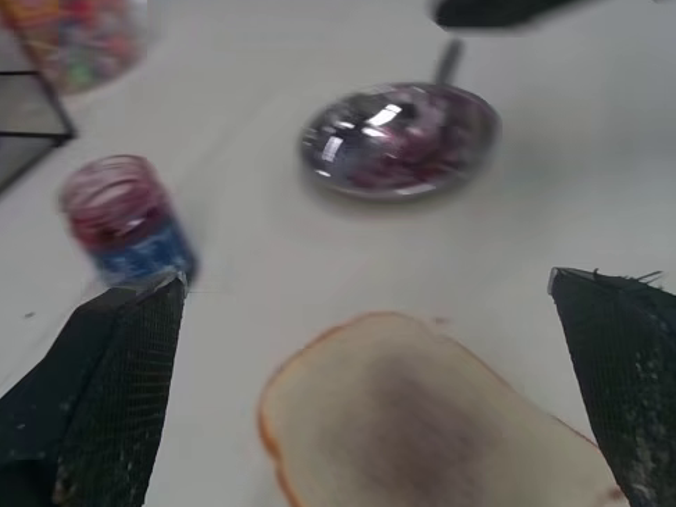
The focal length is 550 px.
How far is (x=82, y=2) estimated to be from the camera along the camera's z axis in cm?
56.3

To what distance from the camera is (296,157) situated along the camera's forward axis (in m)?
0.435

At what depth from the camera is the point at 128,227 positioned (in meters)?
0.306

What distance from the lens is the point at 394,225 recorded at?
1.165 feet

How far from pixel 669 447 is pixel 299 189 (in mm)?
348

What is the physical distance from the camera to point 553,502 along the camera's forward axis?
21.8cm

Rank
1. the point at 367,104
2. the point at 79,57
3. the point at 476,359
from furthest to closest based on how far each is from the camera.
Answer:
the point at 79,57, the point at 367,104, the point at 476,359

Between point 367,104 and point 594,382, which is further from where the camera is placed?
point 367,104

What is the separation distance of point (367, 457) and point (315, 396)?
0.141 ft

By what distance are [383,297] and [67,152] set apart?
1.215ft

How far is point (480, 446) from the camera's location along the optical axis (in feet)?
0.775

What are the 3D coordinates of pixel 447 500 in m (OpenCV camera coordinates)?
(0.044, 0.099, 0.222)

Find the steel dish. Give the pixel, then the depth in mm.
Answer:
(399, 140), 408 mm

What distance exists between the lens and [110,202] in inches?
11.80

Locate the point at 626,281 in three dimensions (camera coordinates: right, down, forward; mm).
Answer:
(41, 4, 79)

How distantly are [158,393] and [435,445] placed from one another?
0.177m

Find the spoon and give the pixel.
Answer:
(446, 59)

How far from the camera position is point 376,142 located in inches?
16.24

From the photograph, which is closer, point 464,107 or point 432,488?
point 432,488
